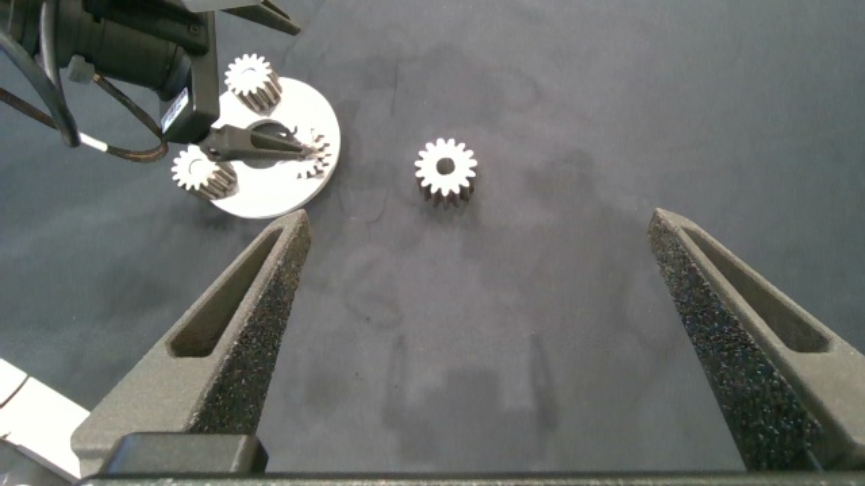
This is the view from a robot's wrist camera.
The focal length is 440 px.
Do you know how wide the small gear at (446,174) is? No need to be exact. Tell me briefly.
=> My estimate is 47 mm.
